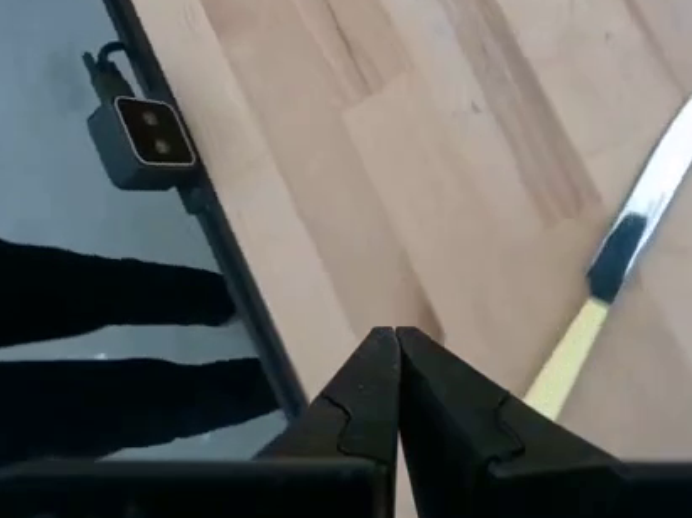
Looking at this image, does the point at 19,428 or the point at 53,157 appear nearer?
the point at 19,428

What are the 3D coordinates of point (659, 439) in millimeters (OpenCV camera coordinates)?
(139, 81, 243)

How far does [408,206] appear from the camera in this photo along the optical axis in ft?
0.92

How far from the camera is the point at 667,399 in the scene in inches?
9.45

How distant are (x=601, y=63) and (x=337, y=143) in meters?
0.13

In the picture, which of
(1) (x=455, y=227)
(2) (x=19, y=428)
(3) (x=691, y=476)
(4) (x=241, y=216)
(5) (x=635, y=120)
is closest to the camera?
(3) (x=691, y=476)

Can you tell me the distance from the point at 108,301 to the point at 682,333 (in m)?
0.73

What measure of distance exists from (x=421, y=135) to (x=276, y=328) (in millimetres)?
137

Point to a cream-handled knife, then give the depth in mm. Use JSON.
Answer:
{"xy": [640, 236], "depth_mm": 236}

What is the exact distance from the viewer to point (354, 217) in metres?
0.29

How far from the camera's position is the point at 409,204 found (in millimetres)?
279

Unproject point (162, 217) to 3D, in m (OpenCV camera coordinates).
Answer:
(-0.468, -0.105, 1.376)

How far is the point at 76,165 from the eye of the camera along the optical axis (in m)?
1.48

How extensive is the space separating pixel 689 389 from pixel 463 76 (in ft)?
0.57

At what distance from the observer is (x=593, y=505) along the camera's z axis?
0.123 feet

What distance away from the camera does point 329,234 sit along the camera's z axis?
29.8cm

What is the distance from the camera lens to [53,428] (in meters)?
0.57

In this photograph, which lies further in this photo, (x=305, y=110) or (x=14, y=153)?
(x=14, y=153)
